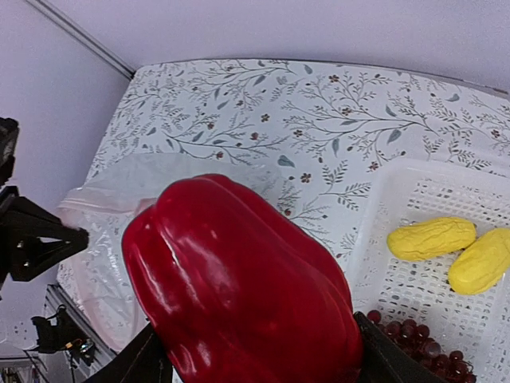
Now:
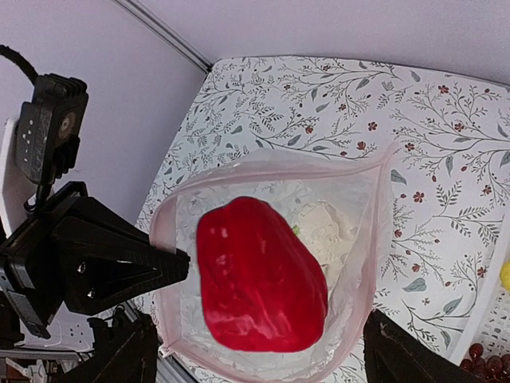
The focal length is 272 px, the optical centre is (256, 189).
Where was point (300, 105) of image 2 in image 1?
[204, 104]
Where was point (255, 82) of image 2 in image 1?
[169, 86]
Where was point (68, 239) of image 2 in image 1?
moved
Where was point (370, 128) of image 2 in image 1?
[263, 120]
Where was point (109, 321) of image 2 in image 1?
[52, 320]
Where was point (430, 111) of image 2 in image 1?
[319, 99]
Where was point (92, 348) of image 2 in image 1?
[36, 345]
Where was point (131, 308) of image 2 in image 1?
[72, 307]
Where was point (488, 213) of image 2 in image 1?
[375, 187]
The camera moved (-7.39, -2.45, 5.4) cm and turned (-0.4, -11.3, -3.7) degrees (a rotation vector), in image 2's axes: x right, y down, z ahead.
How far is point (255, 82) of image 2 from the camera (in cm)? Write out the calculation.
In image 1: (169, 86)
Lens distortion: too large to triangulate
Depth by eye ~ 60.4 cm
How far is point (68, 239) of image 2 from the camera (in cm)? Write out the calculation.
In image 1: it moved, so can't triangulate
Depth by eye ~ 11.9 cm
